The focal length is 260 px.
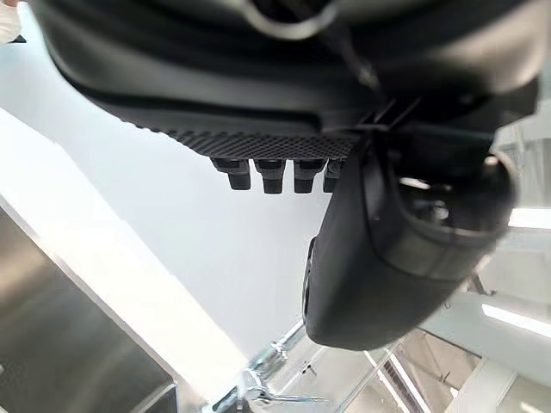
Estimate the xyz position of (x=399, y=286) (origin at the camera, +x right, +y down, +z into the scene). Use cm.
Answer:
(2.5, 1.5, 5.7)

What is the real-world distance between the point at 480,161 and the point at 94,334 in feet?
1.388

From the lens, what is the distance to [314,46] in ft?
0.133

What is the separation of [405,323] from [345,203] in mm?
37

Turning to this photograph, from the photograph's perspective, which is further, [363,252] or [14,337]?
[14,337]

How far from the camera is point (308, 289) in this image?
92 mm

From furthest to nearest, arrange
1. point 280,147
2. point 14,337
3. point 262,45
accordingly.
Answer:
point 14,337 > point 280,147 > point 262,45

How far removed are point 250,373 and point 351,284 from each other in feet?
1.228

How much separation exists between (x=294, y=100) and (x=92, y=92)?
1.54 inches

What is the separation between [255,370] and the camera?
376 millimetres

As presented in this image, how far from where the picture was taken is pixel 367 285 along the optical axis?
0.061 metres

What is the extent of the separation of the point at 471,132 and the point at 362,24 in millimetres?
27

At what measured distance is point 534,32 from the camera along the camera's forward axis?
0.035 metres

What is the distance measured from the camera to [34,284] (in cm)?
30.0

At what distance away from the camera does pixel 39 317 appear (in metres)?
0.298

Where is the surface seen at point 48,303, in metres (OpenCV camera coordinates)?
(-0.283, 0.099, 0.304)

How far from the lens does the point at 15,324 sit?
28.6 centimetres

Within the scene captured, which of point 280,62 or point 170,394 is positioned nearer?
point 280,62

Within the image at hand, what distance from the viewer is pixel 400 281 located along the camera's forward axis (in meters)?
0.056

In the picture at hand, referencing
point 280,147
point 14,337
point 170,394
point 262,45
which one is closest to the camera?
point 262,45

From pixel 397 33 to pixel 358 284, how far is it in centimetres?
4.9

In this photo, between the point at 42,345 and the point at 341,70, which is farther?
the point at 42,345

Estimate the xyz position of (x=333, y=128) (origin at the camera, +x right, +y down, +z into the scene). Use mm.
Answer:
(9, -18, 51)
